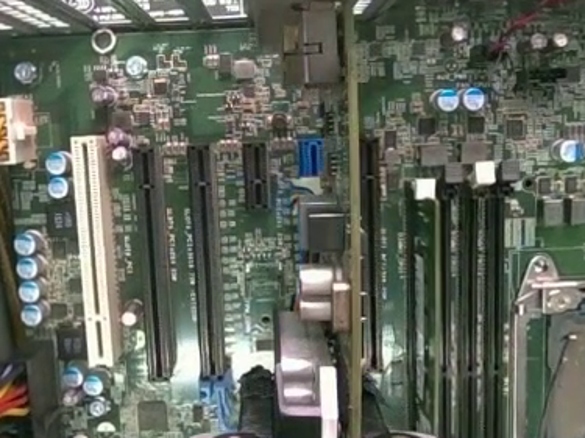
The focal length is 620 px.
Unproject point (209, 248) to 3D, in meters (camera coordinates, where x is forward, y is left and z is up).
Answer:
(0.234, 0.032, -0.011)

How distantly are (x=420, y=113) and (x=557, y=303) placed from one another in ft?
0.296

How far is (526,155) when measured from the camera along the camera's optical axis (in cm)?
23.5

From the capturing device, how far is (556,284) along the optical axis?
0.237 meters

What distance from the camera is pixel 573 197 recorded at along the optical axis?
9.34 inches

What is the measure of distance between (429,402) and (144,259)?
125 millimetres

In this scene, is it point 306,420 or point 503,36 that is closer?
point 306,420

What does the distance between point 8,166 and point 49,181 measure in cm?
1.6

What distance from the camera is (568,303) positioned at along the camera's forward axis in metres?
0.237

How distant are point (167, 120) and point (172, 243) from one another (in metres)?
0.047

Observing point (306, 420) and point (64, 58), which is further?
point (64, 58)

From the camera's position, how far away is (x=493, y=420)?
0.248 meters

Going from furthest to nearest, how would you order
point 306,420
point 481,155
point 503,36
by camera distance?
point 481,155 → point 503,36 → point 306,420

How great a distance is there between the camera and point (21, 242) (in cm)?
22.5

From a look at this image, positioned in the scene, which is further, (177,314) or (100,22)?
(177,314)

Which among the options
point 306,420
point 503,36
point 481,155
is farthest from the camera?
point 481,155

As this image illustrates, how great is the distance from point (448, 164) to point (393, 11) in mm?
61

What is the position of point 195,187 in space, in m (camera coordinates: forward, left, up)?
(0.225, 0.036, 0.012)

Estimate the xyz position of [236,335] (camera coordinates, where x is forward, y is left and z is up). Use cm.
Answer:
(24.0, 2.2, -4.5)

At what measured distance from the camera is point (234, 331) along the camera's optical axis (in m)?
0.240

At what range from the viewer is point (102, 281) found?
0.224 meters

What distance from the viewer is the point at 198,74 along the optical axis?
227mm

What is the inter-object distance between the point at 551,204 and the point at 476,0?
81mm
